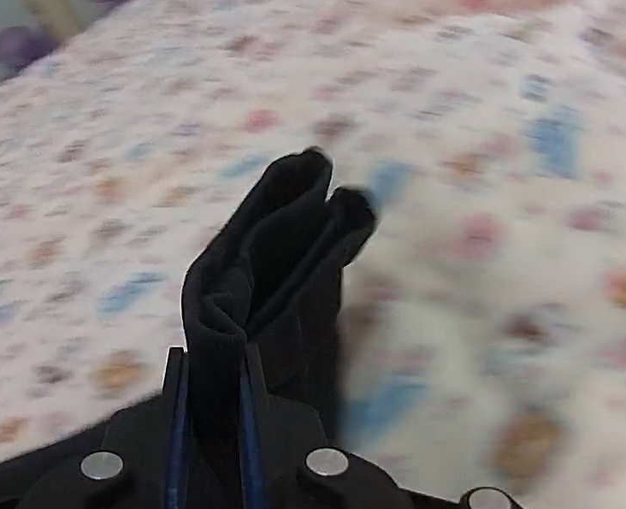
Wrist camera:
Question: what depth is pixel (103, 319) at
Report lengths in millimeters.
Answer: 328 mm

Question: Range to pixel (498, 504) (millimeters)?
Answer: 73 mm

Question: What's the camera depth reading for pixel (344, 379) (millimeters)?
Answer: 230 mm

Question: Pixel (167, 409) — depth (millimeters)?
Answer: 92 mm

